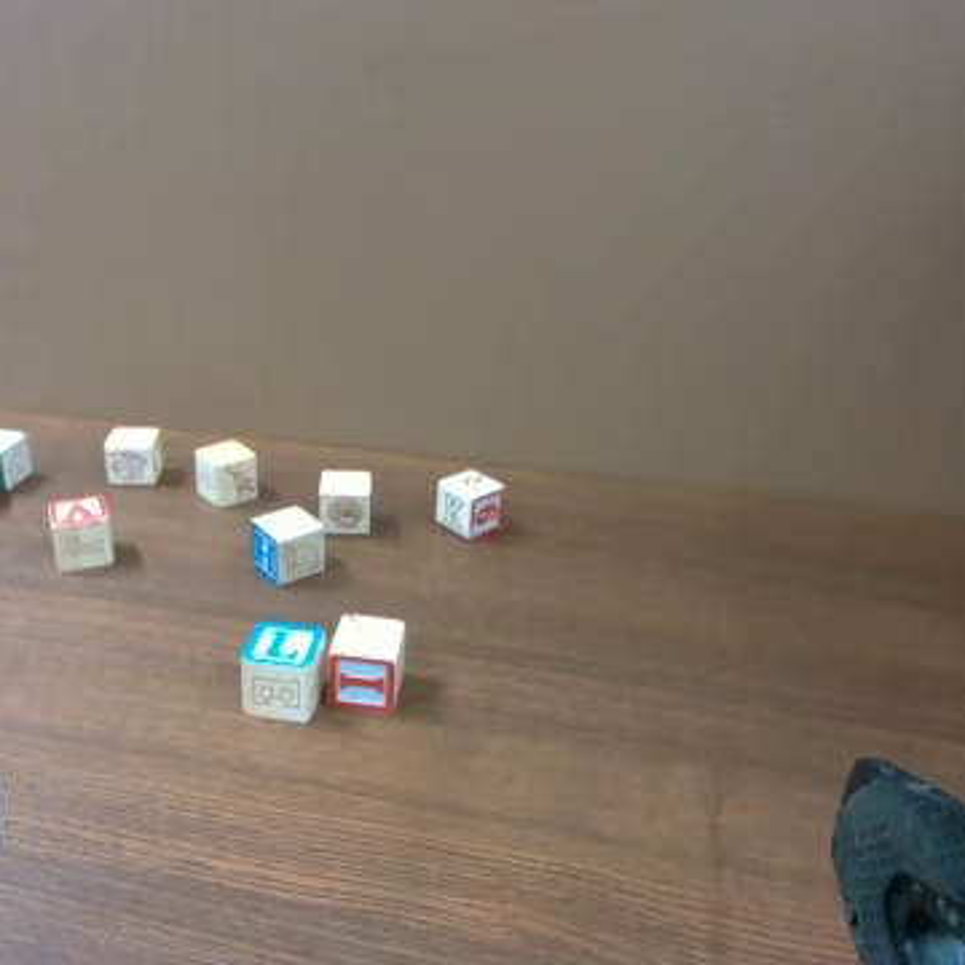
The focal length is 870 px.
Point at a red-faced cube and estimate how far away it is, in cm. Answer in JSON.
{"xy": [363, 682], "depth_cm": 38.0}
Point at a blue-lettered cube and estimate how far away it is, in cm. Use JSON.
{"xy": [285, 532], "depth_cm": 47.0}
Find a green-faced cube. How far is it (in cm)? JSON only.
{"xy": [1, 443], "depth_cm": 55.6}
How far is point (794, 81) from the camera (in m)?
0.50
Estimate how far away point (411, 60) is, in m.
0.53
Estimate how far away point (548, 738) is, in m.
0.38
